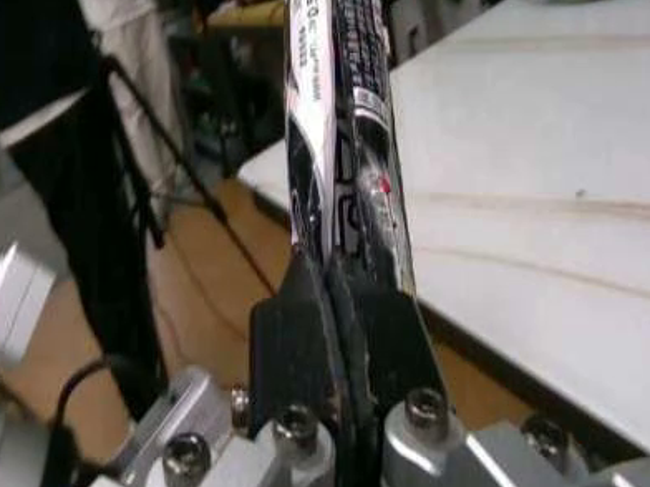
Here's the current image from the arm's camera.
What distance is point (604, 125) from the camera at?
59.7 cm
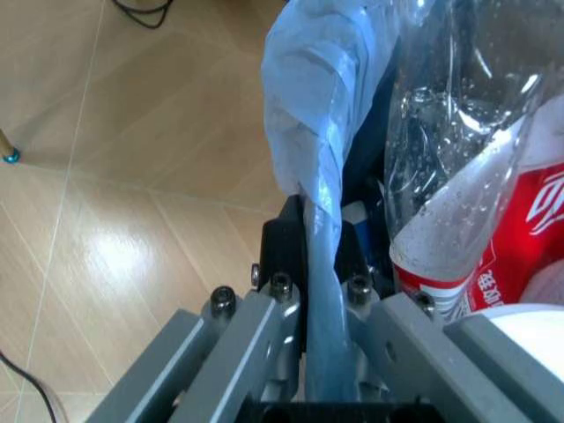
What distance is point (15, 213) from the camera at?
70.7 cm
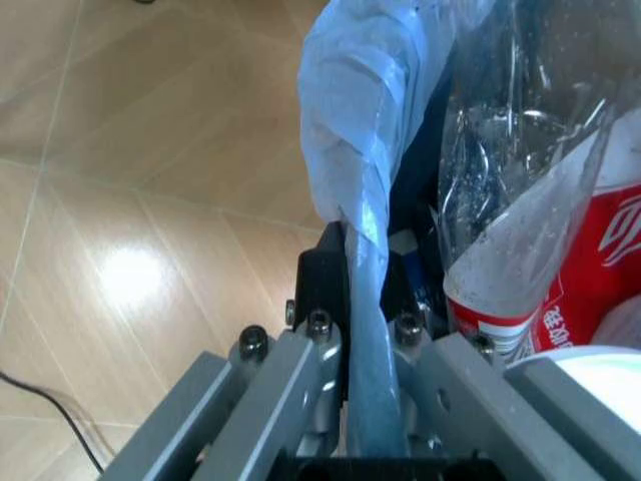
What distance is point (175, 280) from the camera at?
79.2 cm
